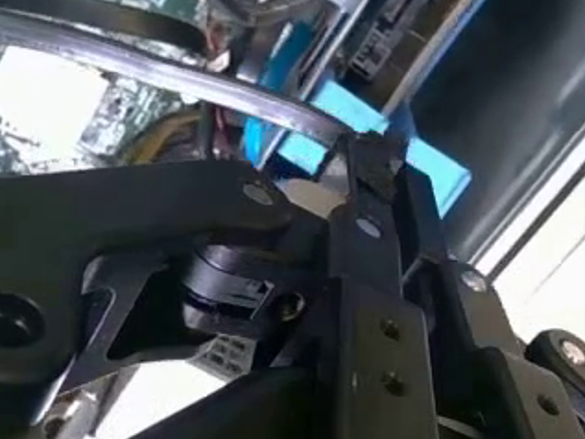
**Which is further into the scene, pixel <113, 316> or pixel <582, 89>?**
Pixel <582, 89>

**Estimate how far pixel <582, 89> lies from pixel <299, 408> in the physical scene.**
6.7 in

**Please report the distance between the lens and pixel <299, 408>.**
3.3 in

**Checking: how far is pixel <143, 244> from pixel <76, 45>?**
3.0 in

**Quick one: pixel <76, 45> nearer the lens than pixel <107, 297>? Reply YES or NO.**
NO

